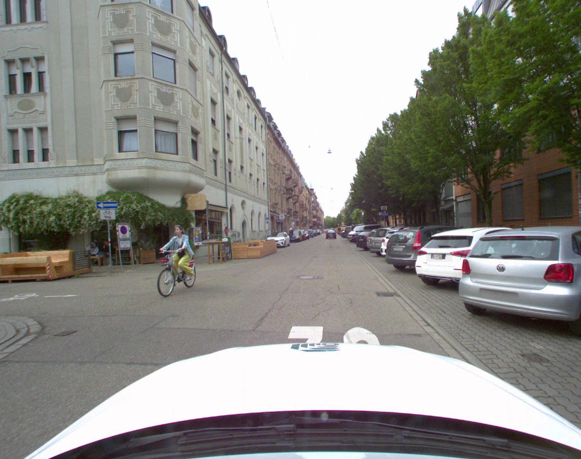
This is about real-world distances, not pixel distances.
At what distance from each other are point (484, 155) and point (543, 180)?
5.39 meters

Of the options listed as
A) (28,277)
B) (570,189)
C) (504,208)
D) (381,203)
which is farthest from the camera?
(381,203)

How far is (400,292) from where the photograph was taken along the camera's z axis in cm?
703

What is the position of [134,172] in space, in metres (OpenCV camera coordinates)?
(-7.48, -2.72, 14.82)

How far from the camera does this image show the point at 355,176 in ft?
132

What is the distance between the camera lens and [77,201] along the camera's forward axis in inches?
600

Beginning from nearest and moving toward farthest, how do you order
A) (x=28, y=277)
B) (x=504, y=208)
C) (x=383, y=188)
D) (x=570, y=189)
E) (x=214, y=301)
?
(x=214, y=301) < (x=28, y=277) < (x=570, y=189) < (x=504, y=208) < (x=383, y=188)

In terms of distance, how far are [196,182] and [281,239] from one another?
36.1 feet

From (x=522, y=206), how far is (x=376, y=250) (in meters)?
10.4

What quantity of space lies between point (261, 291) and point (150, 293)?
9.21 ft

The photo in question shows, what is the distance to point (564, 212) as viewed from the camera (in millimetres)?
14111

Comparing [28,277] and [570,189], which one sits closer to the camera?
[28,277]

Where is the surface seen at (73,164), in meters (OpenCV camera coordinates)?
(-11.12, -3.32, 16.08)

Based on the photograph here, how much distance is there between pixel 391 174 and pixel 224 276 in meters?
19.0

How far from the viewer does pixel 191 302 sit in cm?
657

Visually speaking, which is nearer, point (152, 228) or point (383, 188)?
point (152, 228)

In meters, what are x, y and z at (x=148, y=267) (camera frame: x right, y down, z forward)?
(-6.54, 1.77, 14.17)

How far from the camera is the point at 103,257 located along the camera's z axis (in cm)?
1540

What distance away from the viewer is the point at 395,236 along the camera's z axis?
33.6 feet

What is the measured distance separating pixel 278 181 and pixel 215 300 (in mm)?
41637

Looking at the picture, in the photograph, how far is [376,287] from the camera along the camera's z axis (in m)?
7.81

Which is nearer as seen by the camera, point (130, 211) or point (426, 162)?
point (130, 211)

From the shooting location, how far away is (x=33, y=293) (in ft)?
29.2
